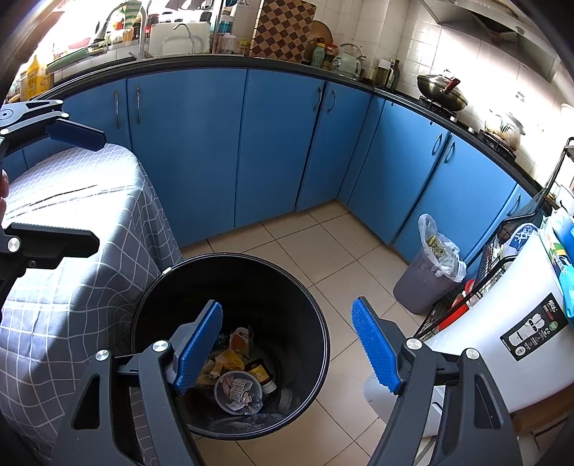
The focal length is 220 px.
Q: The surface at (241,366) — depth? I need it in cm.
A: Depth: 35.6 centimetres.
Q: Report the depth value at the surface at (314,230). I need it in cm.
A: Its depth is about 117.0 centimetres.
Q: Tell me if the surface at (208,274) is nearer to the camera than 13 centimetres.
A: no
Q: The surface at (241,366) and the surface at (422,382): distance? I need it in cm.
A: I get 37.8 centimetres.
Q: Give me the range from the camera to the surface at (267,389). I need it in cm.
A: The surface at (267,389) sits about 34.5 centimetres away.
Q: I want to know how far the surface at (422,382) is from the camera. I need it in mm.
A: The camera is 50 millimetres from the surface at (422,382).
